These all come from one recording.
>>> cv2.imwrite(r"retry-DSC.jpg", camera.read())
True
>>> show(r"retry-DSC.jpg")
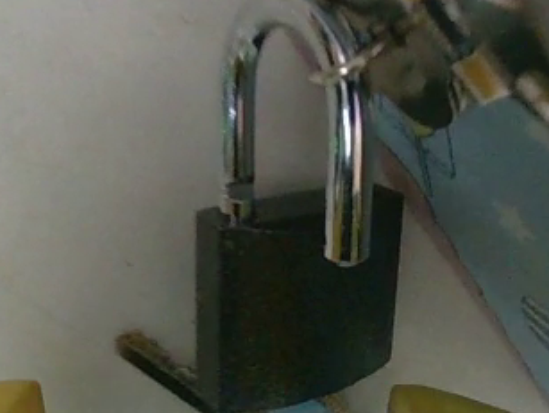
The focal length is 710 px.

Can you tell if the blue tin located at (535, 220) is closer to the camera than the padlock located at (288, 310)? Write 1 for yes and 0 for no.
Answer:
1
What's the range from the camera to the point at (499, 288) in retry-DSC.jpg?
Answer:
107 mm.
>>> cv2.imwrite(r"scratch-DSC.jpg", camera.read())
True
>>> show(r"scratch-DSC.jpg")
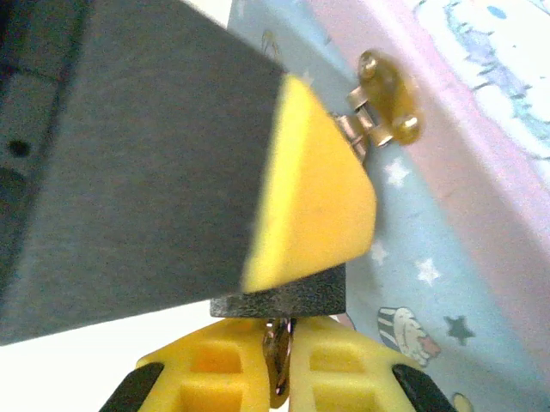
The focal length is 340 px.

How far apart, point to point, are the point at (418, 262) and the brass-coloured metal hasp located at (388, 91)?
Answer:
43 mm.
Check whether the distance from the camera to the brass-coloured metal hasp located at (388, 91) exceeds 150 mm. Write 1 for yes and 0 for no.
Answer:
0
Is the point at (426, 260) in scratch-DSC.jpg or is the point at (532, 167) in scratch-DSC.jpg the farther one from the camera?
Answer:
The point at (426, 260) in scratch-DSC.jpg.
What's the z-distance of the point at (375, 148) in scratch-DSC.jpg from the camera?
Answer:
86 mm.
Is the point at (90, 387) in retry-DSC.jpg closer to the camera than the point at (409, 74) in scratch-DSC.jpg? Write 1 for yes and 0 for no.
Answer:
0
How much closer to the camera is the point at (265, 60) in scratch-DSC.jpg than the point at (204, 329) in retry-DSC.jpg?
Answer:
49 mm.
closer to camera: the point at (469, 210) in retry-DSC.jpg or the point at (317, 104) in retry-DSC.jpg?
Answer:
The point at (469, 210) in retry-DSC.jpg.
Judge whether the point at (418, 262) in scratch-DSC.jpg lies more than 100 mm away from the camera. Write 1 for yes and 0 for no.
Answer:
0
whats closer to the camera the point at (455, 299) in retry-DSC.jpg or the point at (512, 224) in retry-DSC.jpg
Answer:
The point at (512, 224) in retry-DSC.jpg.
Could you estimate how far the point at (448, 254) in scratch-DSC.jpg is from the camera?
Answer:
78 mm.
